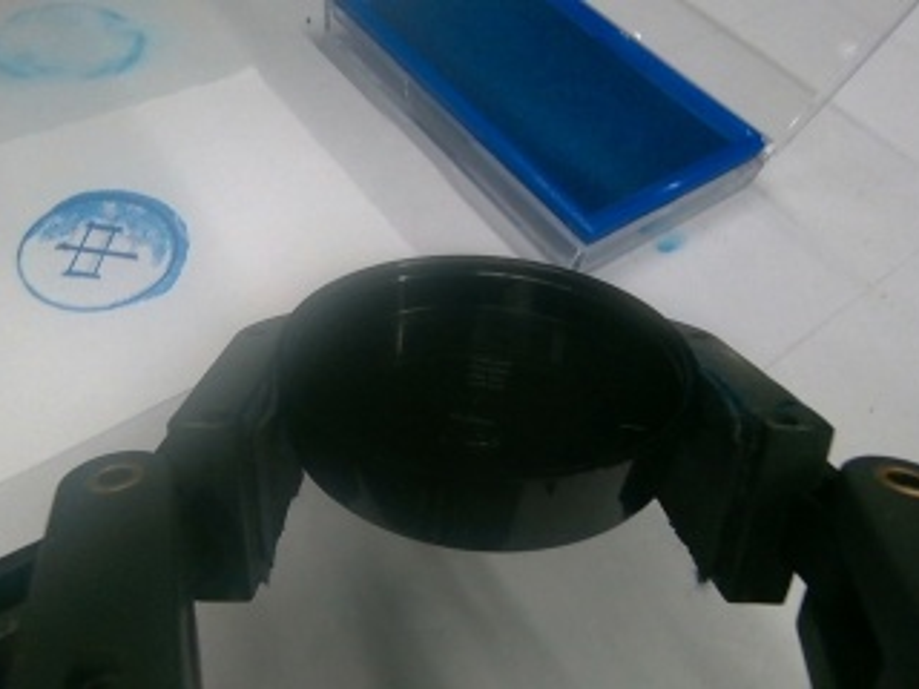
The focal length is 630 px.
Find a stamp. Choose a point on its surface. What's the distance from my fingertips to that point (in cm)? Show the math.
Where the fingertips would meet: pixel (467, 381), depth ≈ 11.2 cm
Stamp: pixel (104, 248), depth ≈ 16.5 cm
Forward = object depth − fingertip depth = 16.5 − 11.2 = 5.3 cm
Right of the fingertips ≈ -9.2 cm
Down from the fingertips ≈ -3.2 cm
Distance = √(forward² + right² + down²) = √(5.3² + (-9.2)² + (-3.2)²) = 11.1 cm
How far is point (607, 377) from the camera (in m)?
0.10
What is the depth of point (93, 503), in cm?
6.3
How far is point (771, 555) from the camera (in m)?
0.07
